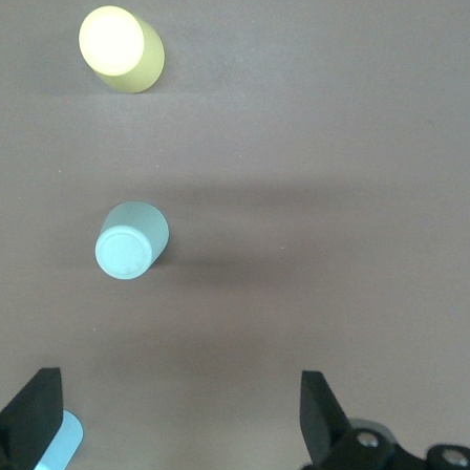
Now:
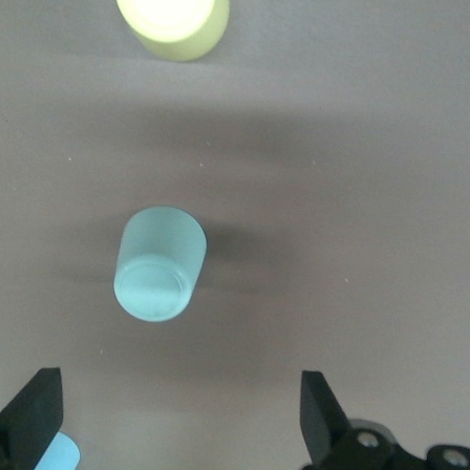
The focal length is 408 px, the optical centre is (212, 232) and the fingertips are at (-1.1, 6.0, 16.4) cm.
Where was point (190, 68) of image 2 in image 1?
[142, 97]
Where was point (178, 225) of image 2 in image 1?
[144, 210]
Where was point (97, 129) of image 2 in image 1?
[78, 147]
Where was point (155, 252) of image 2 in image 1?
[124, 224]
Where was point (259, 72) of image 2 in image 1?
[191, 95]
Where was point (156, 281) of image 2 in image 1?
[126, 246]
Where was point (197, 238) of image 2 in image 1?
[160, 221]
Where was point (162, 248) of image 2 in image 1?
[129, 222]
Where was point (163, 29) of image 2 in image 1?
[112, 67]
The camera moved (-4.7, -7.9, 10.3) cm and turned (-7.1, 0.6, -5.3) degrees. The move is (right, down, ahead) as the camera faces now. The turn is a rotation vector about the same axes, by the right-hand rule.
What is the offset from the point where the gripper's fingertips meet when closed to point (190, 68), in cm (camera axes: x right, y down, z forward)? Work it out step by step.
Match in image 1: (142, 97)
Lens distortion: small
Corrected for the turn = (142, 97) rotated by (7.1, -0.6, 5.3) degrees = (150, 31)
Parallax in x = 150 - 190 = -40 px
Pixels from centre = 150 - 212 = -62 px
Depth = (focal length * move right - pixels from centre * move ahead) / parallax = (408 * (-4.7) - (-62) * 10.3) / (-40) = (-1917.6 - (-638.6)) / (-40) = -1279 / (-40) = 32.0 cm
Right of the camera = (x - centre x) * depth / focal length = (190 - 212) * 32.0 / 408 = -1.7 cm
Down from the camera = (y - centre y) * depth / focal length = (68 - 232) * 32.0 / 408 = -12.9 cm
From the fingertips = (right, down, depth) - fingertips = (-1.7, -12.9, 32.0) - (-1.1, 6.0, 16.4) = (-0.6, -18.9, 15.6) cm
Between the fingers? no
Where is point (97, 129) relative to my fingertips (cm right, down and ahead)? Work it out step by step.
Match in image 1: (78, 147)
Lens distortion: small
Corrected for the turn = (78, 147) rotated by (7.1, -0.6, 5.3) degrees = (79, 79)
Parallax in y = 79 - 129 = -50 px
Pixels from centre = 79 - 232 = -153 px
Depth = (focal length * move down - pixels from centre * move ahead) / parallax = (408 * (-7.9) - (-153) * 10.3) / (-50) = (-3223.2 - (-1575.9)) / (-50) = -1647.3 / (-50) = 32.9 cm
Right of the camera = (x - centre x) * depth / focal length = (97 - 212) * 32.9 / 408 = -9.3 cm
Down from the camera = (y - centre y) * depth / focal length = (129 - 232) * 32.9 / 408 = -8.3 cm
From the fingertips = (right, down, depth) - fingertips = (-9.3, -8.3, 32.9) - (-1.1, 6.0, 16.4) = (-8.2, -14.3, 16.5) cm
Between the fingers? no
